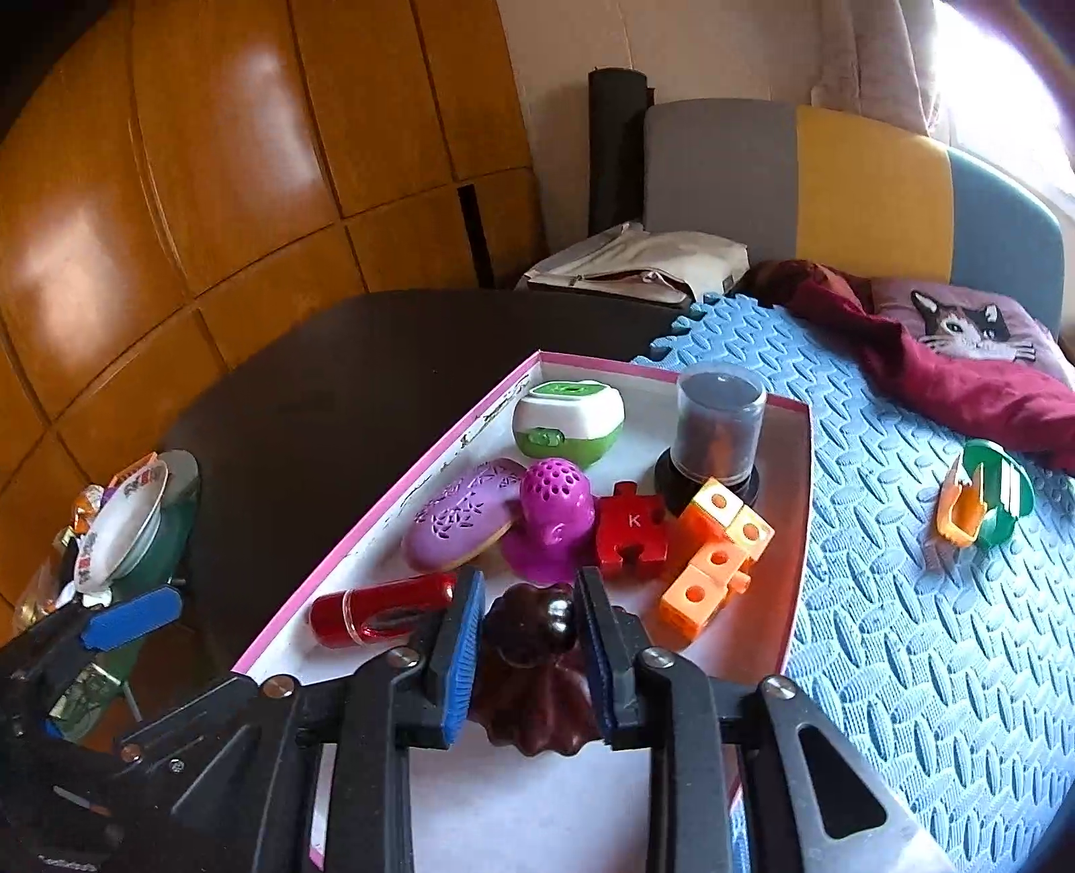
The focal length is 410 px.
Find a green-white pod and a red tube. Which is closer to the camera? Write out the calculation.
Green-white pod: at (568, 420), depth ≈ 19.0 cm
Red tube: at (380, 608), depth ≈ 15.6 cm
Comparison: 15.6 < 19.0
Answer: red tube
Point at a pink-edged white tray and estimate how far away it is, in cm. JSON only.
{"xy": [377, 531], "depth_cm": 19.6}
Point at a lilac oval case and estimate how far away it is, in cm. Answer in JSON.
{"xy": [461, 514], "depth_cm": 18.2}
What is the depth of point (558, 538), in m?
0.173
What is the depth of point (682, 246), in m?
0.586
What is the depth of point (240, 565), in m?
0.261
